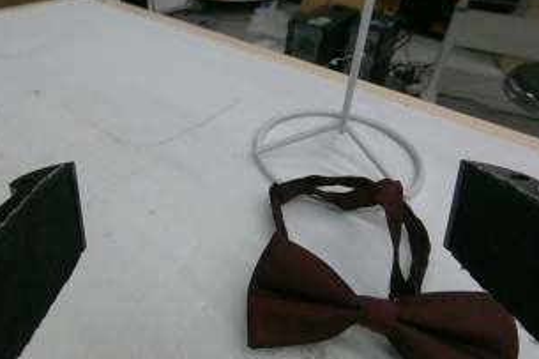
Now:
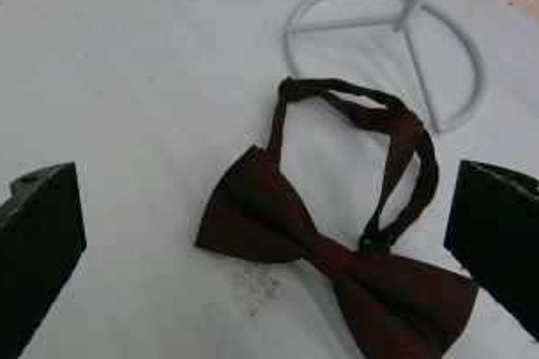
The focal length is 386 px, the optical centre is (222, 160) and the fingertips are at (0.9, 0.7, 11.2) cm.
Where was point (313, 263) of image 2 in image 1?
[365, 325]
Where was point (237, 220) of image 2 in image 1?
[282, 305]
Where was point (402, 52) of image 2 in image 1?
[349, 149]
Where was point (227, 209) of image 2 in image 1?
[268, 299]
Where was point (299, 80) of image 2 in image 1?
[284, 183]
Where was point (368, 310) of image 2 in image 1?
[432, 350]
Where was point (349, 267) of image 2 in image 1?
[399, 314]
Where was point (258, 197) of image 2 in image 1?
[295, 276]
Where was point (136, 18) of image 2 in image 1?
[125, 169]
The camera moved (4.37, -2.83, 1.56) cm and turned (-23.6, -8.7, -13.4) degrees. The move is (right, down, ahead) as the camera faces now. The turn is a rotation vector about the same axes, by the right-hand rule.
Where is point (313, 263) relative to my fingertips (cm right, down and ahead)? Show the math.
Same point in image 1: (365, 325)
Lens distortion: small
Without the rotation = (365, 325) rotated by (23.6, 8.7, 13.4) degrees = (394, 196)
Shift in x = 394 - 313 = 81 px
Pixels from centre = 394 - 222 = 172 px
Depth = (focal length * move right - pixels from centre * move ahead) / shift = (386 * 4.37 - 172 * 1.56) / 81 = (1686.82 - 268.32) / 81 = 1418.5 / 81 = 17.5 cm
Right of the camera = (x - centre x) * depth / focal length = (313 - 222) * 17.5 / 386 = 4.1 cm
Down from the camera = (y - centre y) * depth / focal length = (263 - 160) * 17.5 / 386 = 4.7 cm
From the fingertips = (right, down, depth) - fingertips = (4.1, 4.7, 17.5) - (0.9, 0.7, 11.2) = (3.2, 4.0, 6.3) cm
Would the fingertips close on that exact spot? no
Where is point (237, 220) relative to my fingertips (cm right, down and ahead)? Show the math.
Same point in image 1: (282, 305)
Lens distortion: small
Without the rotation = (282, 305) rotated by (23.6, 8.7, 13.4) degrees = (322, 159)
Shift in x = 322 - 237 = 85 px
Pixels from centre = 322 - 222 = 100 px
Depth = (focal length * move right - pixels from centre * move ahead) / shift = (386 * 4.37 - 100 * 1.56) / 85 = (1686.82 - 156) / 85 = 1530.82 / 85 = 18.0 cm
Right of the camera = (x - centre x) * depth / focal length = (237 - 222) * 18.0 / 386 = 0.7 cm
Down from the camera = (y - centre y) * depth / focal length = (220 - 160) * 18.0 / 386 = 2.8 cm
From the fingertips = (right, down, depth) - fingertips = (0.7, 2.8, 18.0) - (0.9, 0.7, 11.2) = (-0.2, 2.1, 6.8) cm
Would the fingertips close on that exact spot? no
